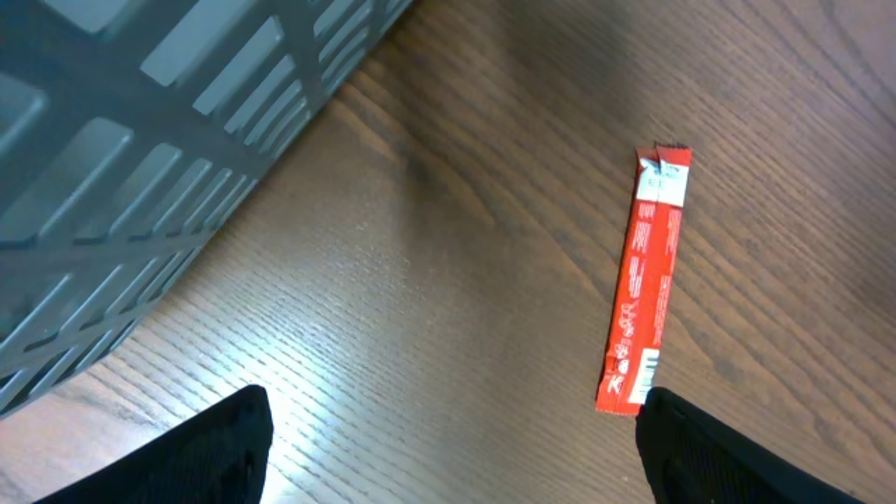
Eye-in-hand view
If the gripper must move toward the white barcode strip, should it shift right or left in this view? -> right
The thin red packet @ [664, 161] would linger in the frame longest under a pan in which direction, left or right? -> right
